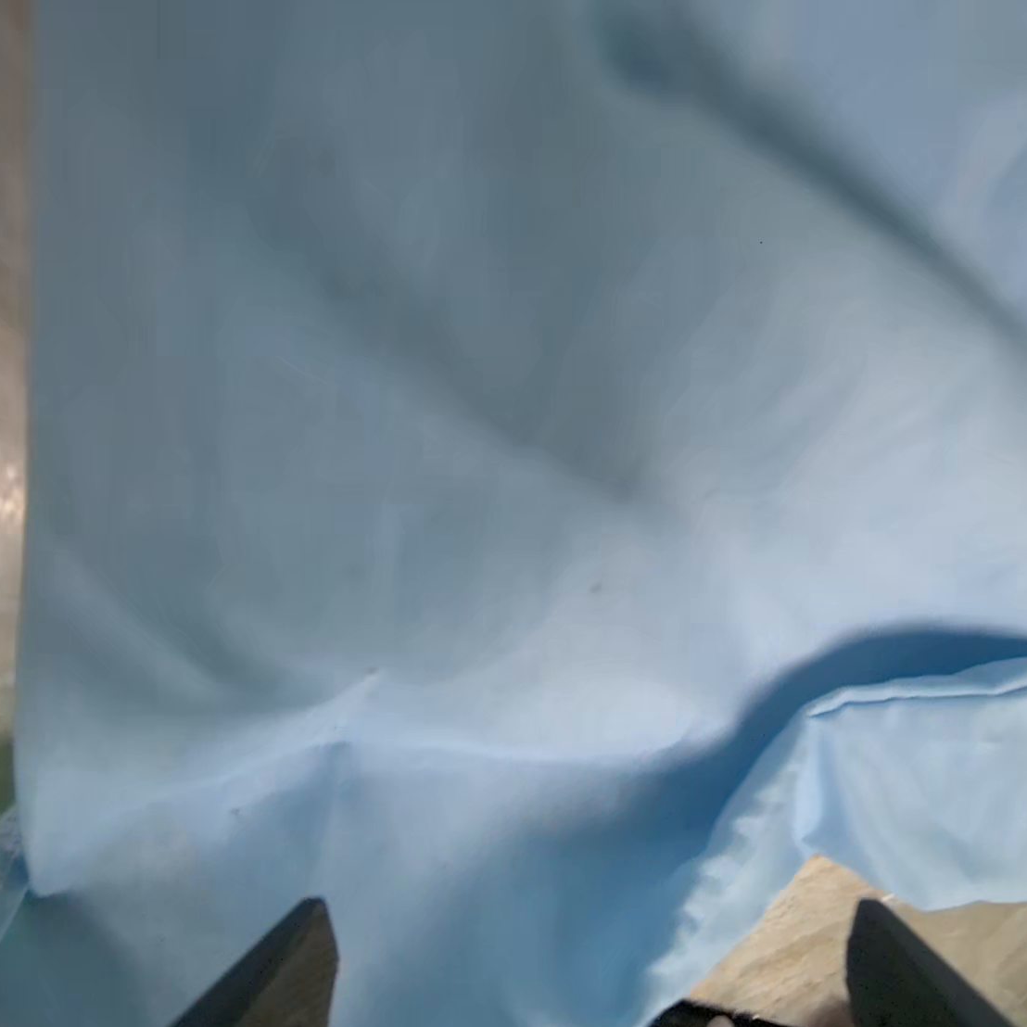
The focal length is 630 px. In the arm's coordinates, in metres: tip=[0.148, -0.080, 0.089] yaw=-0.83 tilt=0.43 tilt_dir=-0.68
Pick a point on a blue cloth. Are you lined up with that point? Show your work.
Blue cloth: at (982, 492)
Spot straight below the gripper: (448, 649)
Gap right in the image ≈ 0.124 m
Gap up in the image ≈ 0.040 m
Image right, in the arm's axes = (cos(yaw), sin(yaw)) = (cos(-0.83), sin(-0.83)) = (0.675, -0.738)
Image up, in the arm's axes = (-sin(yaw), cos(yaw)) = (0.738, 0.675)
Move = gap right × image right + gap up × image up = 0.124 × (0.675, -0.738) + 0.040 × (0.738, 0.675) = (0.113, -0.065) m
Goal = tip + move = (0.148, -0.080) + (0.113, -0.065) = (0.261, -0.145) m
Distance to move = √(0.113² + (-0.065)²) = 0.130 m
Lined up (within 0.02 m)? 0.130 ≥ 0.02, so no
